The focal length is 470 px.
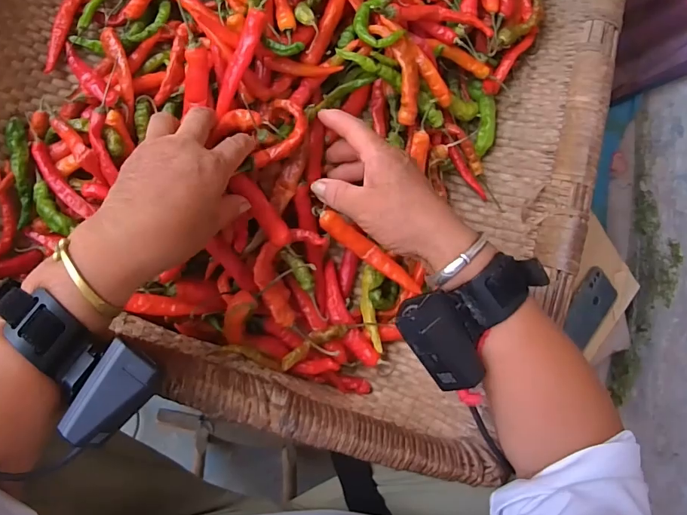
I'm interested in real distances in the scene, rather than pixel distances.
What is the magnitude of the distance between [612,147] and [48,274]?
2.710 feet

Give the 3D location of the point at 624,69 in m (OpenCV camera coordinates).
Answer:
(0.509, -0.323, 0.669)

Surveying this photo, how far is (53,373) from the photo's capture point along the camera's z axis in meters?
0.209

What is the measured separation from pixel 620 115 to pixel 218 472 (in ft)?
2.975

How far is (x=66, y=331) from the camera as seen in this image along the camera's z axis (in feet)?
0.694

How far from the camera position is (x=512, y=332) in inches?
11.46

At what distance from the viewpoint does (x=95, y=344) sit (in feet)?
0.754

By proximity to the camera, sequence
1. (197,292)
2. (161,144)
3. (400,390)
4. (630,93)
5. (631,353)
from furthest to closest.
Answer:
(631,353)
(630,93)
(400,390)
(197,292)
(161,144)

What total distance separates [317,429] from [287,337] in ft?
0.329

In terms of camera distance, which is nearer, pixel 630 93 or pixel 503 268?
pixel 503 268

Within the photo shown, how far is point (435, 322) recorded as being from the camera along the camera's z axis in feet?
0.905

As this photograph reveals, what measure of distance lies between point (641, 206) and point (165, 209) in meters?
0.794

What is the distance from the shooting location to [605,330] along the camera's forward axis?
2.231 ft

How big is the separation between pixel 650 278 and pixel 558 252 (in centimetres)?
51.8

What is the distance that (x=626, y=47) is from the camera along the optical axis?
0.648 m

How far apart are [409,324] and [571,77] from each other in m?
0.306

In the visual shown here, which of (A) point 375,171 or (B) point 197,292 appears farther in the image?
(B) point 197,292

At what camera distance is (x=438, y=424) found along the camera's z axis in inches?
15.17

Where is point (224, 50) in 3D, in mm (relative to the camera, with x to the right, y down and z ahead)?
(-88, -157, 319)

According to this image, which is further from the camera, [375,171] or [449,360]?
[375,171]

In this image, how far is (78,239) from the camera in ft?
0.751

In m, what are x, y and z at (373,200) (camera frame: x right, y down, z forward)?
(0.020, -0.037, 0.305)

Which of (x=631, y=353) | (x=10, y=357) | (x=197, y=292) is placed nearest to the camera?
(x=10, y=357)
